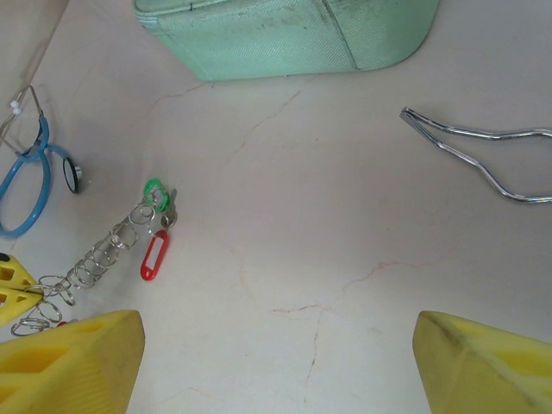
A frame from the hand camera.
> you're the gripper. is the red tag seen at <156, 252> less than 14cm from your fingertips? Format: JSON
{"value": false}
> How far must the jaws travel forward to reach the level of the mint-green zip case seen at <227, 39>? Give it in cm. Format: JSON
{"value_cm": 23.9}
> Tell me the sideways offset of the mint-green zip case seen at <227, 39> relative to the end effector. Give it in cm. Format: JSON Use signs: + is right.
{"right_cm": -4.2}
